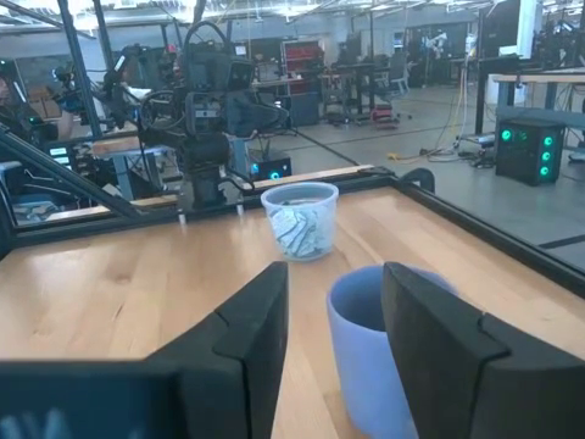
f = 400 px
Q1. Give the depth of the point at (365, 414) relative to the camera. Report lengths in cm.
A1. 26.2 centimetres

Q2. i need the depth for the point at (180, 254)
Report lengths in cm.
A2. 58.9 centimetres

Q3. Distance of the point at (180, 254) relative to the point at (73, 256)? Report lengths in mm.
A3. 181 millimetres

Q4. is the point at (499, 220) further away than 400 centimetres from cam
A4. no

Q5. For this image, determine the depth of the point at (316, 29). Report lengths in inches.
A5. 181.3 inches

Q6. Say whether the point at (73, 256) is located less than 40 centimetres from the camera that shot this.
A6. no

